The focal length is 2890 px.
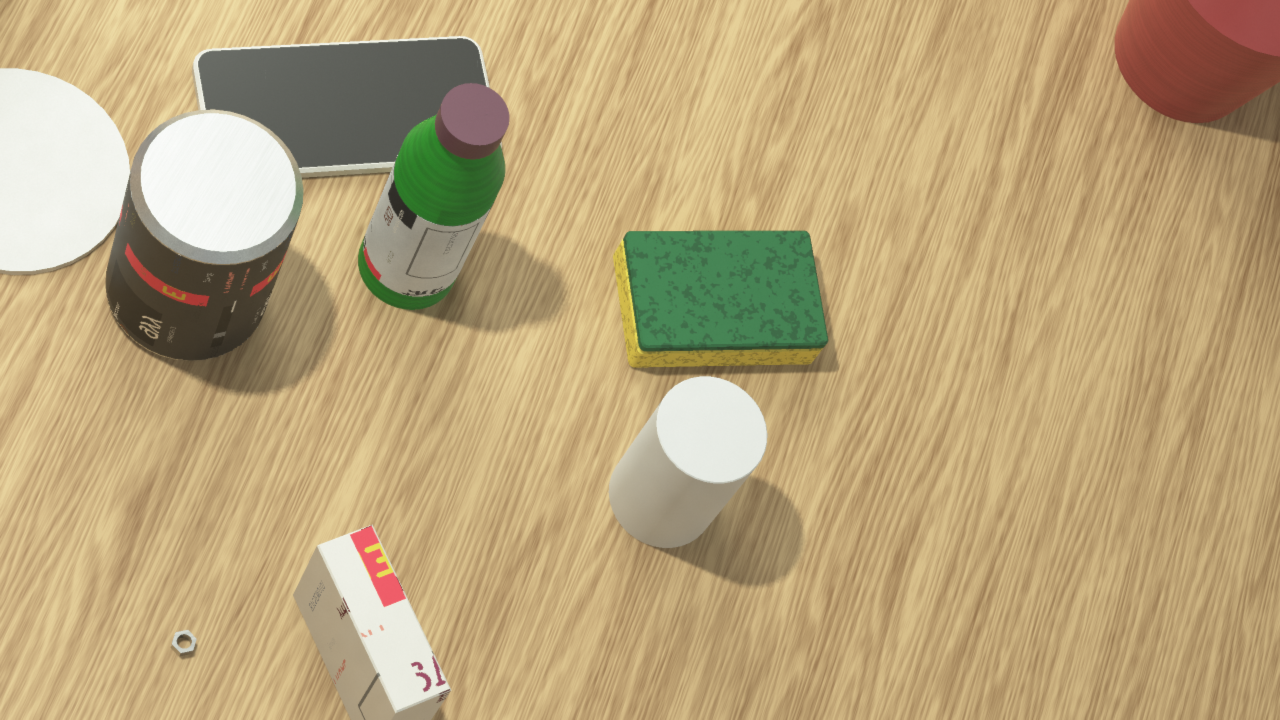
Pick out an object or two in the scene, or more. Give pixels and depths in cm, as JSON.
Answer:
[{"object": "sponge", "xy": [719, 298], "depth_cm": 136.9}, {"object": "phone", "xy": [338, 94], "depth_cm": 137.9}]

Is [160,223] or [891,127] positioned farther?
[891,127]

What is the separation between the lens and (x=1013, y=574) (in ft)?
4.53

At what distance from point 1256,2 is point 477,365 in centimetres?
43.1

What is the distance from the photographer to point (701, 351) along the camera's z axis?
1.36 m

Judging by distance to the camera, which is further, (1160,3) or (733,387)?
(1160,3)

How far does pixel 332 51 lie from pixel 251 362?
16.7cm

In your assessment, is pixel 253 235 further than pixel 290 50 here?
No

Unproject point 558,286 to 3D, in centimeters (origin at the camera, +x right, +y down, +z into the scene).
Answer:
(-3.9, -3.5, 137.8)

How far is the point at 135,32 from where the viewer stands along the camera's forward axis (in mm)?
1372

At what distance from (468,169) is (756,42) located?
270 millimetres

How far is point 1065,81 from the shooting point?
59.37 inches

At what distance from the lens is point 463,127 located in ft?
4.02

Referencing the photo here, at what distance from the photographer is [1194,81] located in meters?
1.47

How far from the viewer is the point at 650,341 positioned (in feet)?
4.43

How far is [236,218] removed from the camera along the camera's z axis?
1.22 meters

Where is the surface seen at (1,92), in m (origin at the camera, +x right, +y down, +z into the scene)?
(-0.296, -0.124, 1.336)

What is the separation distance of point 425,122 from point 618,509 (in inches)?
8.05
